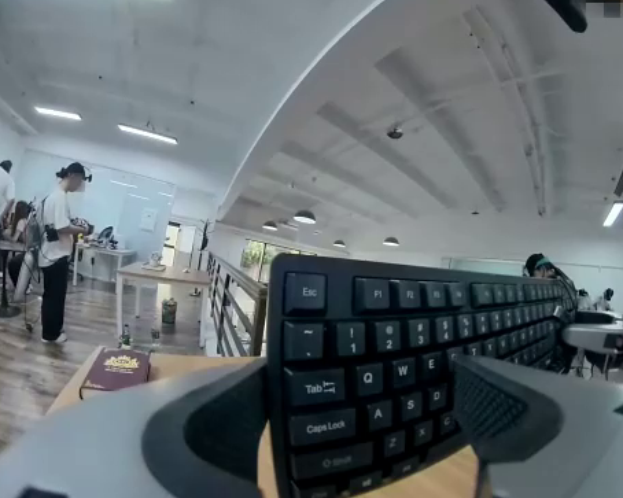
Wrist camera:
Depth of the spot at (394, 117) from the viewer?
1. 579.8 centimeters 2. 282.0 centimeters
2.

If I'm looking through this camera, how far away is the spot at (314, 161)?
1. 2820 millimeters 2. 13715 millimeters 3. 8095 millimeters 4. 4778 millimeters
4.

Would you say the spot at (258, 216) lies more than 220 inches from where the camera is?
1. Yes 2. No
1.

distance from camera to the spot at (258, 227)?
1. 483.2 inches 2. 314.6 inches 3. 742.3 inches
2.

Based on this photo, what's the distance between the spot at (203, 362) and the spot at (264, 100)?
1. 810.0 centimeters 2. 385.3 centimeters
2.

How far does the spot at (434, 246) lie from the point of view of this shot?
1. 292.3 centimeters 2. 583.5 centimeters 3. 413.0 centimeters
2.

